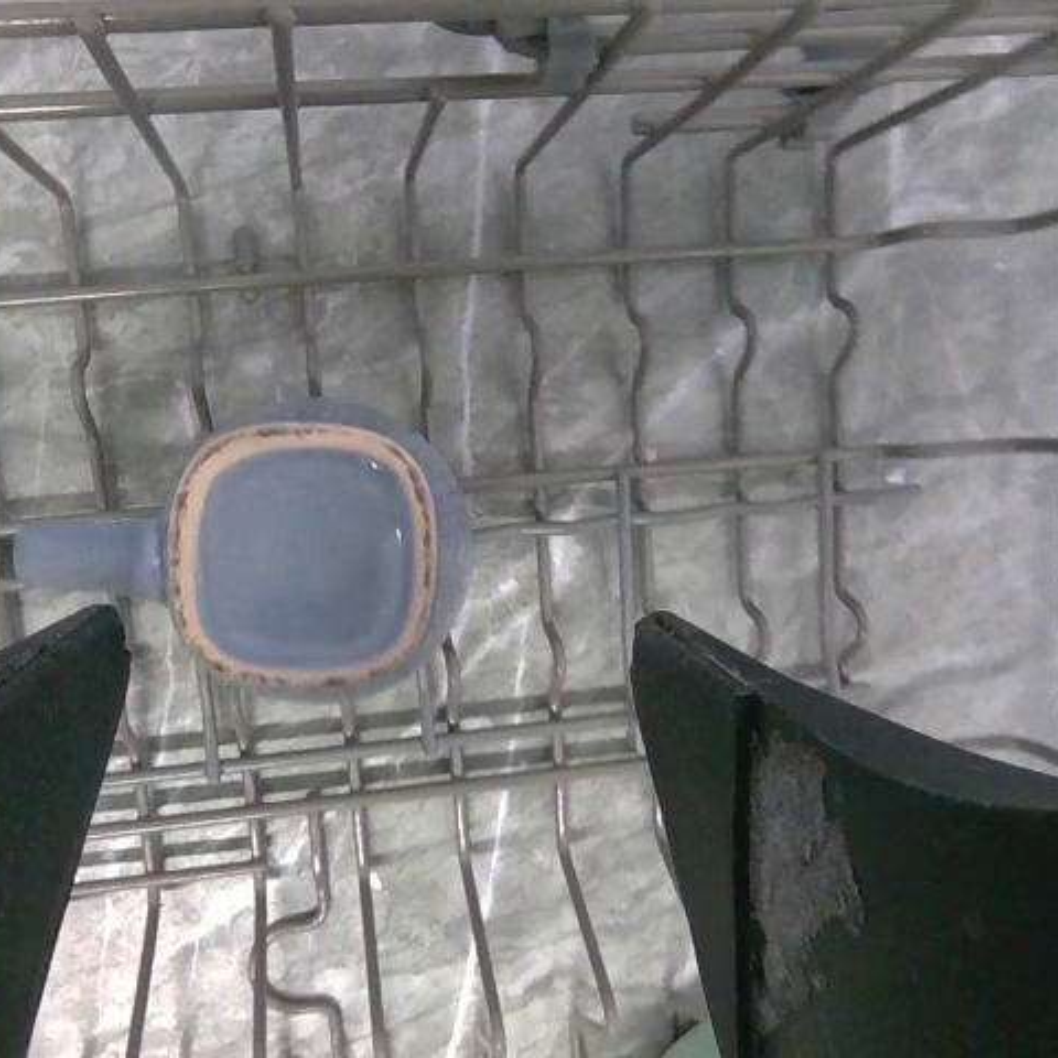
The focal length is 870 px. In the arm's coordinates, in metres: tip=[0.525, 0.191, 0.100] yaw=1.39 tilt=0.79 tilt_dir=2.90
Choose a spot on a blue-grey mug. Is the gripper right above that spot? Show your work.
Blue-grey mug: pixel (307, 552)
Going straight down, the gripper lands at: (393, 620)
Error right in the picture: about -0.014 m
Error up in the picture: about 0.013 m
Picture right, in the arm's axes = (cos(yaw), sin(yaw)) = (cos(1.39), sin(1.39)) = (0.180, 0.984)
Picture up, in the arm's axes = (-sin(yaw), cos(yaw)) = (-0.984, 0.180)
Move = error right * picture right + error up * picture up = -0.014 * (0.180, 0.984) + 0.013 * (-0.984, 0.180) = (-0.015, -0.011) m
Goal = tip + move = (0.525, 0.191) + (-0.015, -0.011) = (0.510, 0.180) m
Distance to move = sqrt((-0.015)^2 + (-0.011)^2) = 0.019 m
Lined up (within 0.02 m)? 0.019 < 0.02, so yes
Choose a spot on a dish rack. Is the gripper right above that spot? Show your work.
Dish rack: pixel (748, 265)
Going straight down, the gripper lands at: (393, 620)
Error right in the picture: about 0.103 m
Error up in the picture: about 0.080 m
Picture right, in the arm's axes = (cos(yaw), sin(yaw)) = (cos(1.39), sin(1.39)) = (0.180, 0.984)
Picture up, in the arm's axes = (-sin(yaw), cos(yaw)) = (-0.984, 0.180)
Move = error right * picture right + error up * picture up = 0.103 * (0.180, 0.984) + 0.080 * (-0.984, 0.180) = (-0.060, 0.116) m
Goal = tip + move = (0.525, 0.191) + (-0.060, 0.116) = (0.465, 0.307) m
Distance to move = sqrt((-0.060)^2 + 0.116^2) = 0.131 m
Lined up (within 0.02 m)? 0.131 >= 0.02, so no
